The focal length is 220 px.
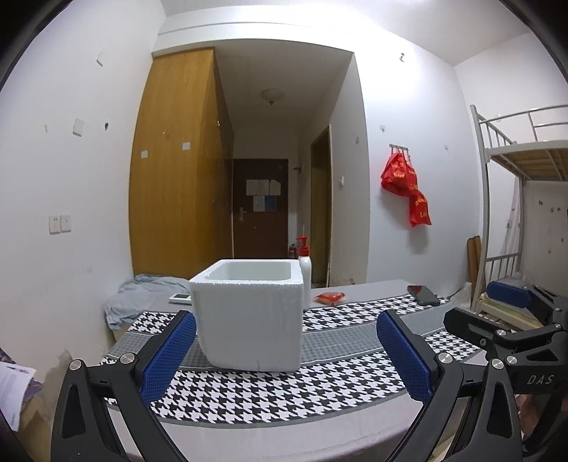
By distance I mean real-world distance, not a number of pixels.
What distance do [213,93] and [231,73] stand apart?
1.558 feet

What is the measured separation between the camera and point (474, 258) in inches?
67.97

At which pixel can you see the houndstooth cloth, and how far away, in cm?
(284,395), 27.3 cm

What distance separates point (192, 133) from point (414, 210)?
1.807 m

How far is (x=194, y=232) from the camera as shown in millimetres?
1475

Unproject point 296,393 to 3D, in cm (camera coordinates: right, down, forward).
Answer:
(1.7, 21.9, 27.7)

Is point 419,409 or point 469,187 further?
point 469,187

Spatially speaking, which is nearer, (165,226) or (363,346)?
(363,346)

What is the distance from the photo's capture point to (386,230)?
1.571 meters

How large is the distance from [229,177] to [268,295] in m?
3.487

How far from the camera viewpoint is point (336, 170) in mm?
2121

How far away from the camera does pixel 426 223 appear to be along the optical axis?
1.530 metres

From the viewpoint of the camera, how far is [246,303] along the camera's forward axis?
1.005ft

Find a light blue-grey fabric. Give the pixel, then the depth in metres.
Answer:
(142, 295), 1.166 metres

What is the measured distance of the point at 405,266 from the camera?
1647mm

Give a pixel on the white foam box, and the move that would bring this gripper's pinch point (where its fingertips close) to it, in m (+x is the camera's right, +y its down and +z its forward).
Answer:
(248,313), offset (-0.054, 0.062, 0.178)

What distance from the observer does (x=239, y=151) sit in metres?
3.802

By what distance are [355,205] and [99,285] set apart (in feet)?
6.555

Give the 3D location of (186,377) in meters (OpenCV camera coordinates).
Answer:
(-0.167, 0.218, 0.291)

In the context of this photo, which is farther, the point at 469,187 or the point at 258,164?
the point at 258,164
